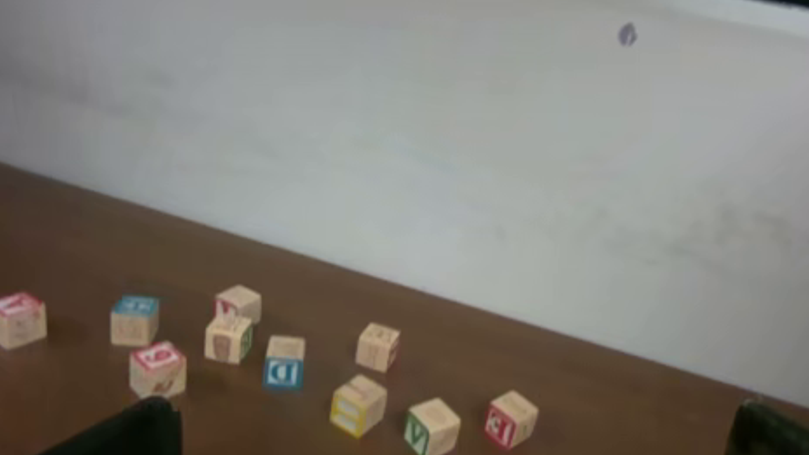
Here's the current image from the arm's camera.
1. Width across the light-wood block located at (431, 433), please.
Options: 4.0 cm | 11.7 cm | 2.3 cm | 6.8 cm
4.0 cm
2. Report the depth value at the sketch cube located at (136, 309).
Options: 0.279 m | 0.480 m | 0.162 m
0.480 m
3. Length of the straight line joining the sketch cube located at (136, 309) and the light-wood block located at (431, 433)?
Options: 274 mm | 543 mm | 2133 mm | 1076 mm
274 mm
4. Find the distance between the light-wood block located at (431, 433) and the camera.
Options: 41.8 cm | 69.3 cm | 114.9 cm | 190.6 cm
41.8 cm
